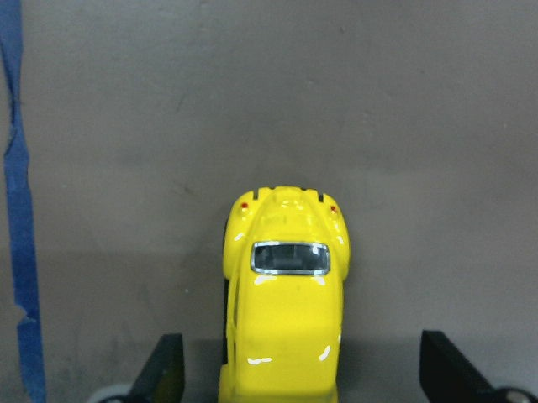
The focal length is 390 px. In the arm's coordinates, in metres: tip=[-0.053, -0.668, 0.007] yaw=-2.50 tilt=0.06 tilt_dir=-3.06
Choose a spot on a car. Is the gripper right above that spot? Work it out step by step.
Car: at (287, 238)
Spot straight below the gripper: (300, 344)
Offset right in the picture ≈ -0.006 m
Offset up in the picture ≈ 0.050 m
Picture right, in the arm's axes = (cos(yaw), sin(yaw)) = (cos(-2.50), sin(-2.50)) = (-0.801, -0.598)
Picture up, in the arm's axes = (-sin(yaw), cos(yaw)) = (0.598, -0.801)
Move = offset right * picture right + offset up * picture up = -0.006 * (-0.801, -0.598) + 0.050 * (0.598, -0.801) = (0.035, -0.036) m
Target = tip + move = (-0.053, -0.668) + (0.035, -0.036) = (-0.018, -0.704) m
Distance to move = sqrt(0.035^2 + (-0.036)^2) = 0.050 m
Lined up (within 0.02 m)? 0.050 >= 0.02, so no
